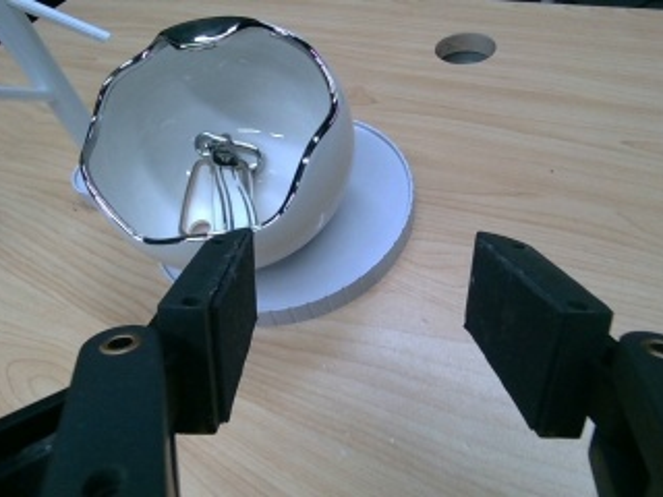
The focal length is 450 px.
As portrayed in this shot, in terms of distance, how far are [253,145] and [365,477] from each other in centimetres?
19.9

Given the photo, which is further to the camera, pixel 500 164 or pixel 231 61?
pixel 500 164

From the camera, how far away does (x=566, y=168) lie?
0.926ft

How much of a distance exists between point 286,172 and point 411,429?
6.41 inches

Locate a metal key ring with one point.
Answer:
(224,156)

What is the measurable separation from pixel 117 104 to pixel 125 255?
0.104 metres

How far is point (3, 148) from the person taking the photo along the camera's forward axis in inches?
15.96

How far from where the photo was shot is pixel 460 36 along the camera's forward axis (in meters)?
0.395

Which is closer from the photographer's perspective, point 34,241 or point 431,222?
point 431,222

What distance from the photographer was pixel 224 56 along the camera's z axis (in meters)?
0.246

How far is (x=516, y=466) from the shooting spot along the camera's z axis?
18.9cm

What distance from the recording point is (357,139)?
1.015 feet

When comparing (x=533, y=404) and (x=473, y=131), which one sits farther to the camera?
(x=473, y=131)

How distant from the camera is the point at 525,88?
13.24 inches

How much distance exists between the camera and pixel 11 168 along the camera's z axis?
15.04 inches

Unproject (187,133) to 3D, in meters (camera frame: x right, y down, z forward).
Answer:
(-0.091, -0.072, 0.282)

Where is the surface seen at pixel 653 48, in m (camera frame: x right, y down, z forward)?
(0.243, -0.151, 0.339)

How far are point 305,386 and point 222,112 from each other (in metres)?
0.176
